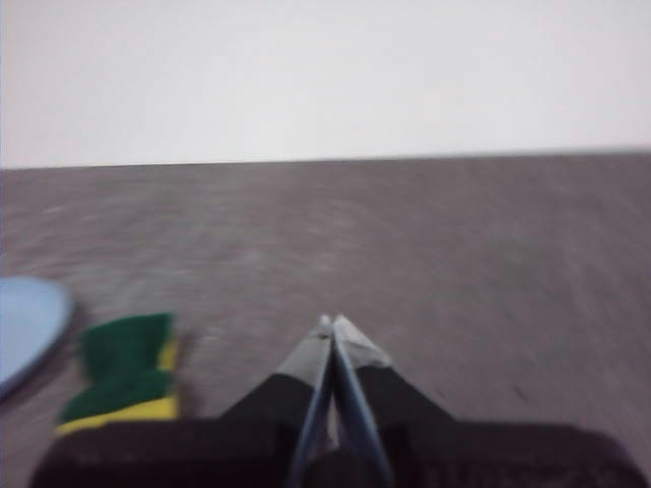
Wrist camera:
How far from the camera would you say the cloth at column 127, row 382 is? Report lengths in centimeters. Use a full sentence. The cloth at column 127, row 382 appears at a camera distance of 30.9cm.
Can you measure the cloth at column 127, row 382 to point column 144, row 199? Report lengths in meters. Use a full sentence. The distance separating the cloth at column 127, row 382 and point column 144, row 199 is roughly 0.443m.
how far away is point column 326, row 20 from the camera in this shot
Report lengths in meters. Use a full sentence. From where the picture was taken, point column 326, row 20 is about 0.695m away.
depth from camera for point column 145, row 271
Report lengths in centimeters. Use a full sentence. Seen from the camera, point column 145, row 271 lies at a depth of 50.8cm.
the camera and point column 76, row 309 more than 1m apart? nope
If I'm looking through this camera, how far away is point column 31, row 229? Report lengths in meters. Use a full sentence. In this image, the depth of point column 31, row 229 is roughly 0.631m.
